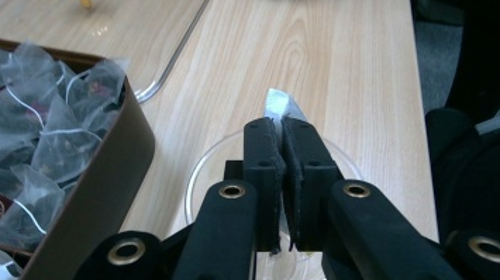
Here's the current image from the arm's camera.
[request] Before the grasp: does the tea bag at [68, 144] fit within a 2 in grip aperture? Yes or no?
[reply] Yes
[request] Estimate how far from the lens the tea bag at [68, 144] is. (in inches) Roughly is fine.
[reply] 7 in
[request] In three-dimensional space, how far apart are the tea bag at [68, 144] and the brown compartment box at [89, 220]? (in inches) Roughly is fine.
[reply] 2 in
